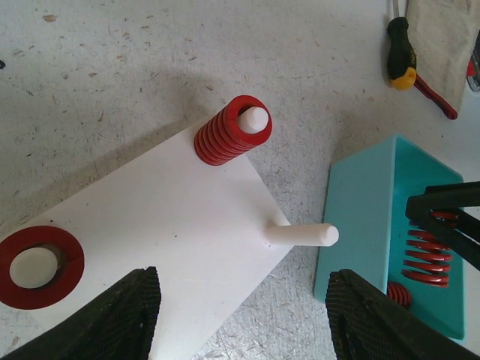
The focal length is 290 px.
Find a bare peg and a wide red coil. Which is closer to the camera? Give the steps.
Bare peg: at (300, 235), depth ≈ 18.6 cm
Wide red coil: at (71, 262), depth ≈ 11.1 cm
Comparison: 11.1 < 18.6
Closer: wide red coil
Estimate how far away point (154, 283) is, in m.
0.10
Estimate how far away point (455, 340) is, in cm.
23.1
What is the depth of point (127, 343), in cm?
7.9
